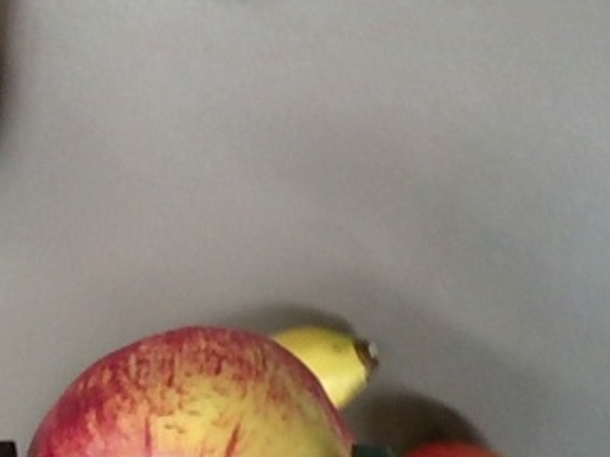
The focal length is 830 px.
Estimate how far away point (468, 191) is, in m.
0.34
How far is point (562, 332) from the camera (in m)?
0.35
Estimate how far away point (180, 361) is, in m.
0.16
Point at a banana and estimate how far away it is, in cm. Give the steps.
Location: (342, 357)
Edges: (308, 325), (364, 386)
Size in pixels = √((364 − 308)² + (386 − 325)²) = 83 px
Real size ≈ 3.4 cm
Depth = focal length × real size / size in pixels = 830 × 3.4 / 83 = 34.0 cm
